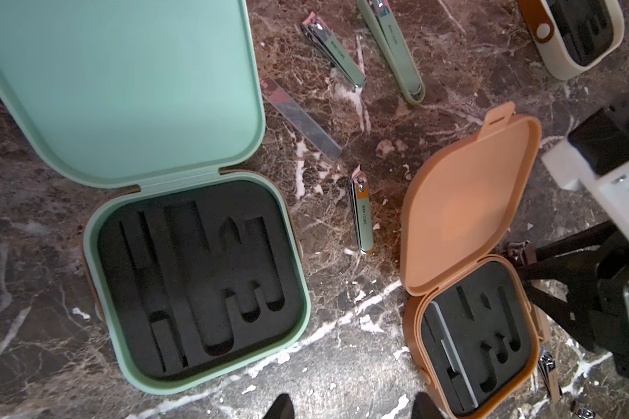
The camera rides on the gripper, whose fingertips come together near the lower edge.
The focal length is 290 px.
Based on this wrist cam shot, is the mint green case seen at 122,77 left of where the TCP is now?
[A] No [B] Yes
B
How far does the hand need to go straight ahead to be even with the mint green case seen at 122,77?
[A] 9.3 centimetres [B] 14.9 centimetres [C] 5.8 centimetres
A
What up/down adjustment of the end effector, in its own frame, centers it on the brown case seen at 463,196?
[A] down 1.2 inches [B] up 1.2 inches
B
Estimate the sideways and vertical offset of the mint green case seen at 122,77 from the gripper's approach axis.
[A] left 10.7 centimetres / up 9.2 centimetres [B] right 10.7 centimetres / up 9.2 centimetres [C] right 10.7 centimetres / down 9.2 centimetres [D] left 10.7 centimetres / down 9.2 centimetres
A
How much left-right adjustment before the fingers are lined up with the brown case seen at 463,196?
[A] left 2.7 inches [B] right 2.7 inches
B
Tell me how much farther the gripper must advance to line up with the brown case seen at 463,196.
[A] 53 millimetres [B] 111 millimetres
B
